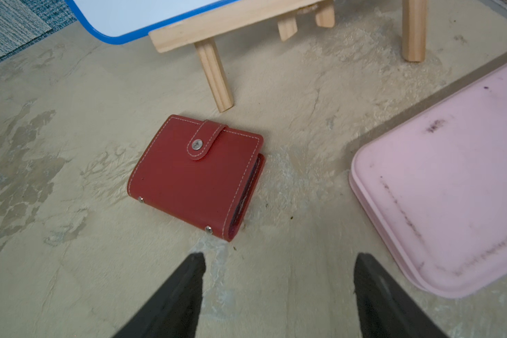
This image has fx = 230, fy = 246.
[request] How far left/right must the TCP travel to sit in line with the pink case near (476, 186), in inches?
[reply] Right by 4.4 in.
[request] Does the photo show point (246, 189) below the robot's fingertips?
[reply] No.
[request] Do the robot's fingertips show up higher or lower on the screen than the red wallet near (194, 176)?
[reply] Lower.
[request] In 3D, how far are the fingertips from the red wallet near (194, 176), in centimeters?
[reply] Around 12.1 cm.
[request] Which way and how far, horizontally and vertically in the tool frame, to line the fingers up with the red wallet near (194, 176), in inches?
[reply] Left by 2.8 in; down by 1.0 in.
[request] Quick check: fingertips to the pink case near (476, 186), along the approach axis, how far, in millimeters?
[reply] Around 45 mm.
